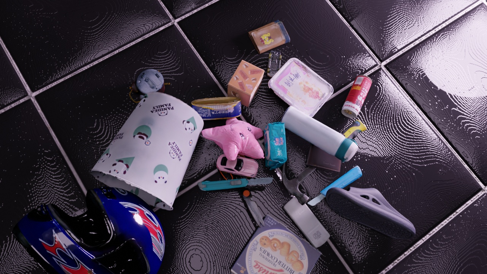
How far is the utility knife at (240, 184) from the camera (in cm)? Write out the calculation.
Edges: (198, 186), (272, 181)
Physical span across the line of sight ≈ 20.7 cm
Span in pixels = sqrt((272 - 198)^2 + (186 - 181)^2) = 74 px
Focal length ≈ 350 px
Depth = focal length * physical span / span in pixels = 350 * 20.7 / 74 = 97.9 cm
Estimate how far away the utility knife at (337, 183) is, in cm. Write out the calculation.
Edges: (309, 205), (361, 169)
Physical span across the line of sight ≈ 18.5 cm
Span in pixels = sqrt((361 - 309)^2 + (205 - 169)^2) = 63 px
Depth = focal length * physical span / span in pixels = 350 * 18.5 / 63 = 102.8 cm
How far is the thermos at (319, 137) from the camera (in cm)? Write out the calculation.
Edges: (284, 113), (353, 154)
Physical span across the line of sight ≈ 23.1 cm
Span in pixels = sqrt((353 - 284)^2 + (154 - 113)^2) = 80 px
Depth = focal length * physical span / span in pixels = 350 * 23.1 / 80 = 101.1 cm
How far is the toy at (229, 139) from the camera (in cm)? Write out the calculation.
Edges: (201, 135), (263, 135)
Physical span across the line of sight ≈ 17.6 cm
Span in pixels = 263 - 201 = 62 px
Depth = focal length * physical span / span in pixels = 350 * 17.6 / 62 = 99.4 cm
